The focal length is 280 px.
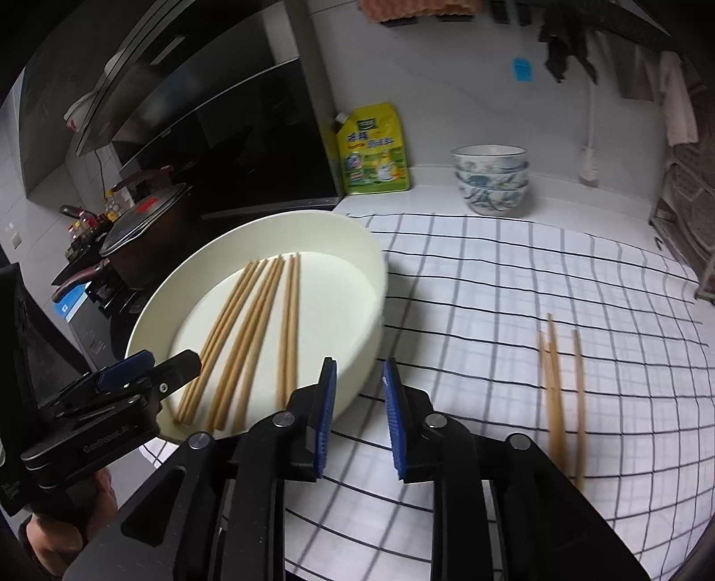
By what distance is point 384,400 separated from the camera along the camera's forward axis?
0.729 ft

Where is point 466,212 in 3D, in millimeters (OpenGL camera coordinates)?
(172, 148, -400)

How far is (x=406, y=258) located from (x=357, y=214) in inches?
5.63

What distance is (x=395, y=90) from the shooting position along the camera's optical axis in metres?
0.380

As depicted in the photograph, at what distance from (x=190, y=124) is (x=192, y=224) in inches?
13.29

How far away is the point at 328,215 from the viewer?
0.298 meters

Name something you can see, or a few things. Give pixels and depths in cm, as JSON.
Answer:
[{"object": "round white dish", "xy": [358, 250], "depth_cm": 28.9}]

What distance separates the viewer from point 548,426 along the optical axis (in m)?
0.169

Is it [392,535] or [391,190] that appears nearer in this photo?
[392,535]

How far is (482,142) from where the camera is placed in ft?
1.290

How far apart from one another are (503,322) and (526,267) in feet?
0.321

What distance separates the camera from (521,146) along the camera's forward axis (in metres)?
0.365

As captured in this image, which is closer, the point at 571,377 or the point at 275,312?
the point at 571,377

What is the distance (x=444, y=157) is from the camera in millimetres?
445

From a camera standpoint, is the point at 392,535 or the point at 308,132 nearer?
the point at 392,535

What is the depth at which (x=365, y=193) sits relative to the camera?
514 mm

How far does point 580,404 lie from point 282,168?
1.969 feet

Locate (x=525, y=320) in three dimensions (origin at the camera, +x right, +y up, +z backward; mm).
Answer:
(170, -16, -243)
